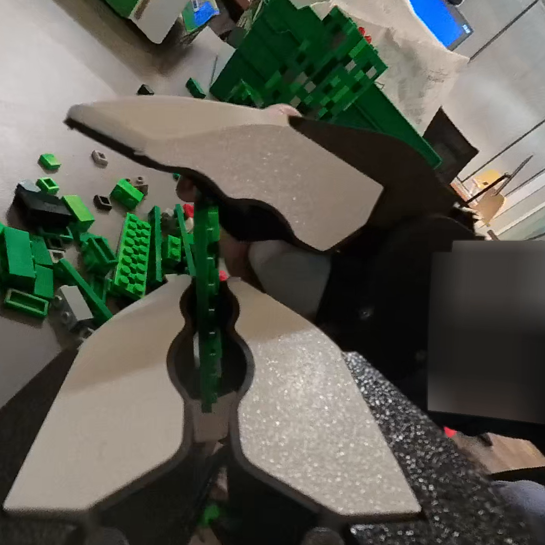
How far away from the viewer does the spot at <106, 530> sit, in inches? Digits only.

2.1

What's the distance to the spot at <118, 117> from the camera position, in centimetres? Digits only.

10.1

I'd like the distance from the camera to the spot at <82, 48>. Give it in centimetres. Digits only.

32.8

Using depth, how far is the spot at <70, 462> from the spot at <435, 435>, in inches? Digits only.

2.5

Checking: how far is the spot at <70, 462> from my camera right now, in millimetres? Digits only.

63

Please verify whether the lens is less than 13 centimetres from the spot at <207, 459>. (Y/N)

N

